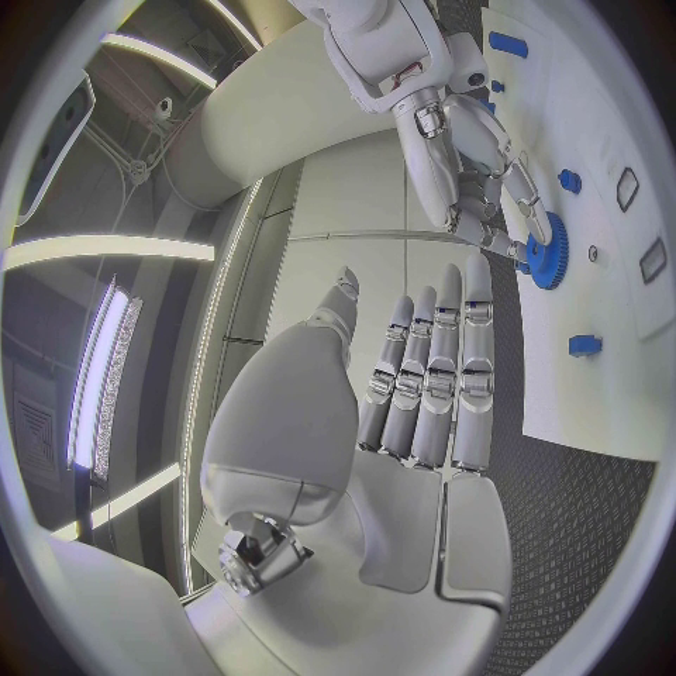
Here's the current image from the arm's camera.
The front-to-back separation from pixel x=311, y=238 back to pixel x=221, y=268 is 20 cm.
The front-to-back separation from pixel x=190, y=413 back to pixel x=234, y=265 is 27 cm.
The front-to-back separation from pixel x=386, y=289 back to pixel x=241, y=165 is 15 cm.
Measured from the camera, pixel x=379, y=320 is 90 cm away.
